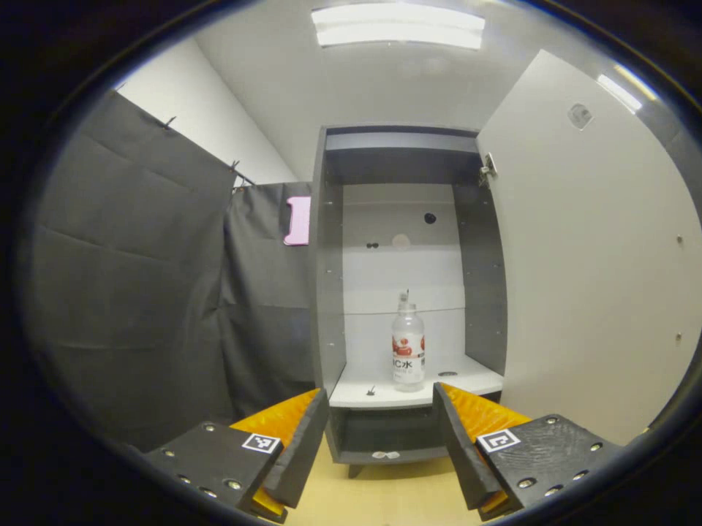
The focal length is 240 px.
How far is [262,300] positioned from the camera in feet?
3.424

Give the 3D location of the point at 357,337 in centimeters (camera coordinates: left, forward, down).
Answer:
(-1.8, 66.7, 25.1)

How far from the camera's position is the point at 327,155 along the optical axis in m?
0.513

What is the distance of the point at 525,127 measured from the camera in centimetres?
25.2

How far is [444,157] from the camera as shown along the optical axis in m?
0.500

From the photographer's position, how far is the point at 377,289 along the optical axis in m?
0.685

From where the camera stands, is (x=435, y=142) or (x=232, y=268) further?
(x=232, y=268)

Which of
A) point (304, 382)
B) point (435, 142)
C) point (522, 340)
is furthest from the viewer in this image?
point (304, 382)

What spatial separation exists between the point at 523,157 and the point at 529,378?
44.2cm

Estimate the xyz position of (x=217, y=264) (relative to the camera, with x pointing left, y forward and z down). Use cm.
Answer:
(70.4, 109.6, 1.0)

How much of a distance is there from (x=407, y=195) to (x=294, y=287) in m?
0.679

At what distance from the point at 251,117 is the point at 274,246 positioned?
78.38 inches

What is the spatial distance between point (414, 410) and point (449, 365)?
8.96 inches

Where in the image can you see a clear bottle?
(408, 351)

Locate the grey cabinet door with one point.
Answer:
[593, 241]

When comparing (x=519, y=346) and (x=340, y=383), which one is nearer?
(x=519, y=346)

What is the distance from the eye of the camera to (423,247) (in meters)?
0.692

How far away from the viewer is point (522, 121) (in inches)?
9.96

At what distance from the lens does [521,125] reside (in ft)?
0.855
